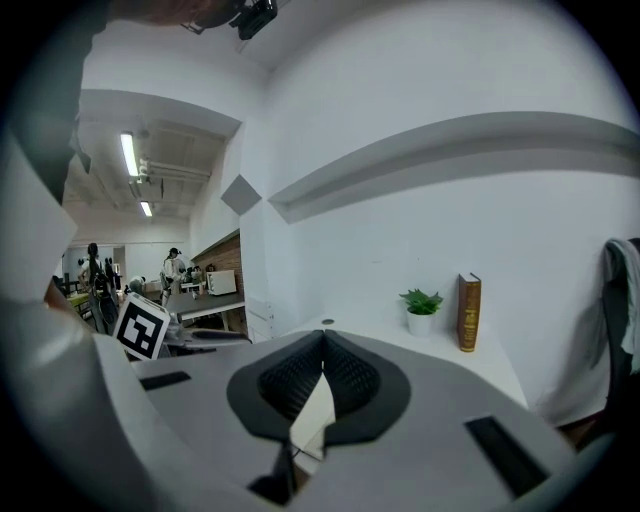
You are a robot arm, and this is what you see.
Q: Of the spot at pixel <442, 311> and the spot at pixel <289, 193>, which is a longer way from the camera? Answer in a sentence.
A: The spot at pixel <289, 193> is deeper.
Q: So is the spot at pixel <229, 209> further from the camera than 3000 mm, would you say?
A: No.
Q: Please report the distance between the lens and the spot at pixel <276, 136>. A rough figure will do. Tell me briefly.
A: 853 mm.
Q: I'd like the distance from the camera to the spot at pixel <196, 204>. A rough figure will do. Tell me briefly.
A: Looks like 3145 mm.
Q: Need depth of the spot at pixel <408, 233> from the camera. A rough figure will do. Tell me briefly.
A: About 569 mm.
